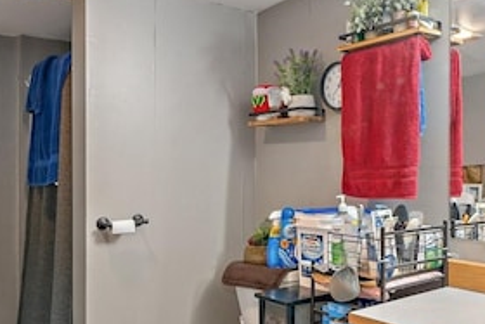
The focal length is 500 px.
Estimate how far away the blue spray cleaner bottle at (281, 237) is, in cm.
232.8
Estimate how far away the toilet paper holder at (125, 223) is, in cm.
240.8
